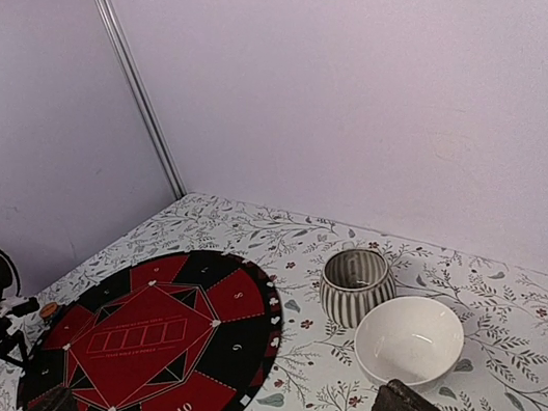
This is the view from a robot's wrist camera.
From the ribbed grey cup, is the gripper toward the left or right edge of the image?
left
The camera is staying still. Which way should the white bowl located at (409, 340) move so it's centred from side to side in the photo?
left
